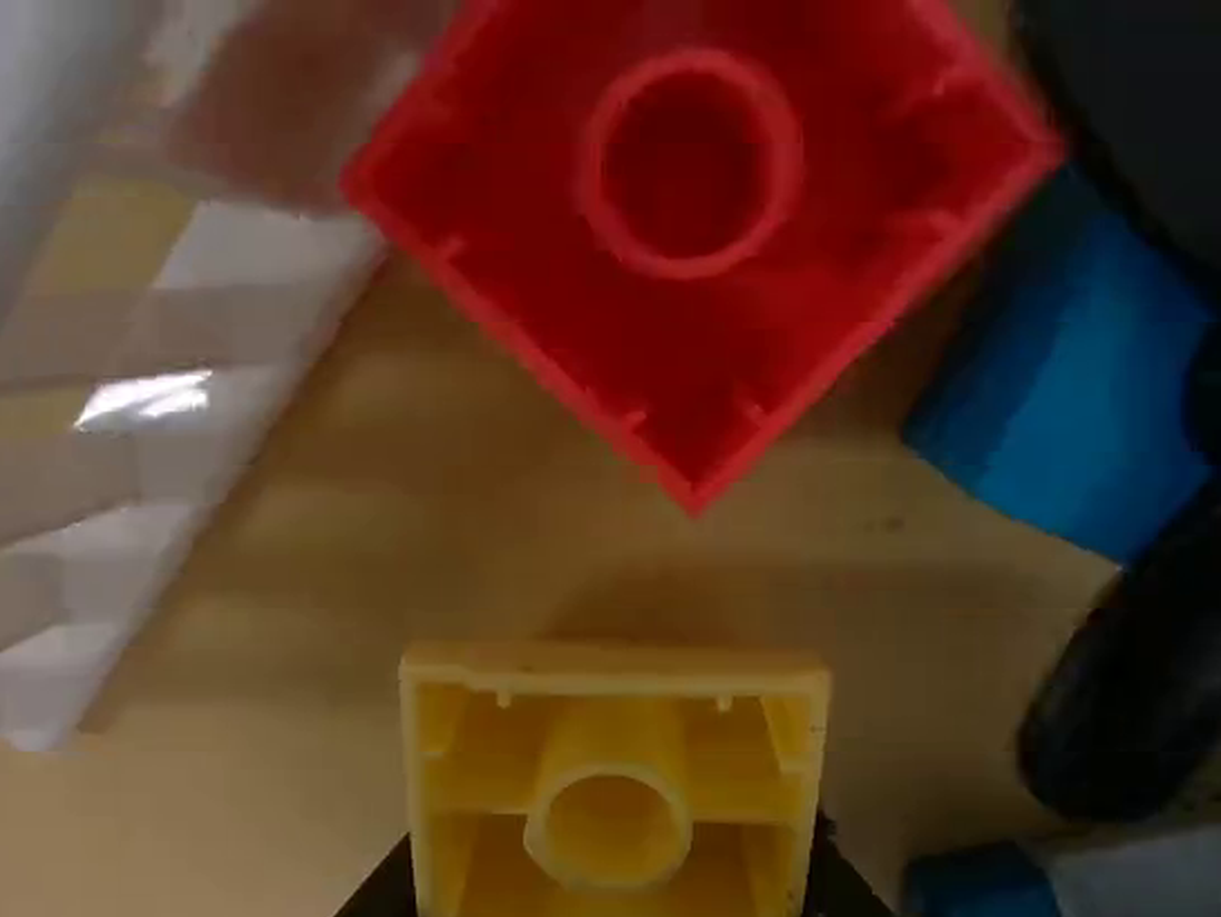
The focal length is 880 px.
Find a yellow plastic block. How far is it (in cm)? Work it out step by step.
Pixel: (618, 799)
Opposite edges: (414, 858), (808, 858)
Span in the image = 808 - 414 = 394 px
Real span ≈ 3.3 cm
Depth = focal length × real span / span in the image = 880 × 3.3 / 394 = 7.4 cm
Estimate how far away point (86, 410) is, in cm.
7.9
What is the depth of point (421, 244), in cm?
5.6
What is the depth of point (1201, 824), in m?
0.08
